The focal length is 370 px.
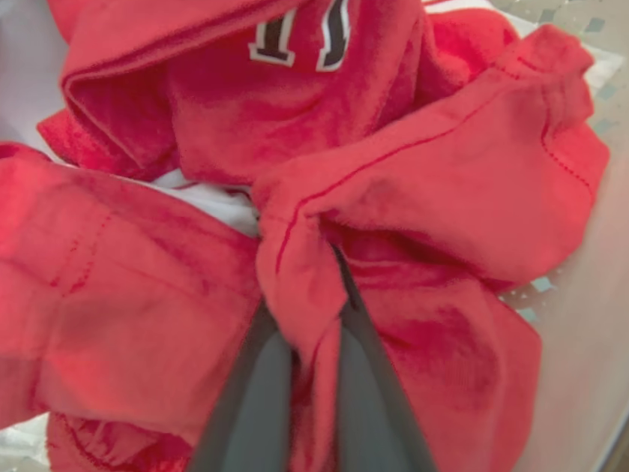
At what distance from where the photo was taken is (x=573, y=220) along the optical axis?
117 millimetres

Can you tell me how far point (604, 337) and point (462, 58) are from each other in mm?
99

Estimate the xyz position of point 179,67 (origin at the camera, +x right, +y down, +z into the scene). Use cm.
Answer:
(-3.7, -4.7, 9.9)

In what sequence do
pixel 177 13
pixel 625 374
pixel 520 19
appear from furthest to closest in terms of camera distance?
1. pixel 520 19
2. pixel 625 374
3. pixel 177 13

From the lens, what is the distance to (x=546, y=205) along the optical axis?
0.370 ft

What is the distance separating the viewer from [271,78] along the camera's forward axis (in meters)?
0.107

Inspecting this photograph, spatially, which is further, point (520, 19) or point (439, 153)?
point (520, 19)

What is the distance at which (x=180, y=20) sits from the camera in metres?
0.077

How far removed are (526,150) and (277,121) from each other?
0.078 meters

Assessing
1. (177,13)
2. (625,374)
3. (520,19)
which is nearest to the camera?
(177,13)

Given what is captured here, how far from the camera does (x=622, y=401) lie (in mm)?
95

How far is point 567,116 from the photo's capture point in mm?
114

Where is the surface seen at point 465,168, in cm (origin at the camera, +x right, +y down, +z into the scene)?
(4.2, -1.9, 10.1)

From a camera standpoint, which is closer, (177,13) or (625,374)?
(177,13)

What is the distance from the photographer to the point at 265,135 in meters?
0.119

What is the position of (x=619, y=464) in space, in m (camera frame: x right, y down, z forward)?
(0.077, 0.058, 0.090)

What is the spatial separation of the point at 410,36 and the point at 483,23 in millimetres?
32

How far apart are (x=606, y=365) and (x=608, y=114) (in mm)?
91

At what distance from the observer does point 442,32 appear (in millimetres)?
128

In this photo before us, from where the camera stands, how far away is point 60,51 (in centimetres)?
13.3

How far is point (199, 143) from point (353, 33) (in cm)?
5.8

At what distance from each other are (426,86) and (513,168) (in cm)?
4.2
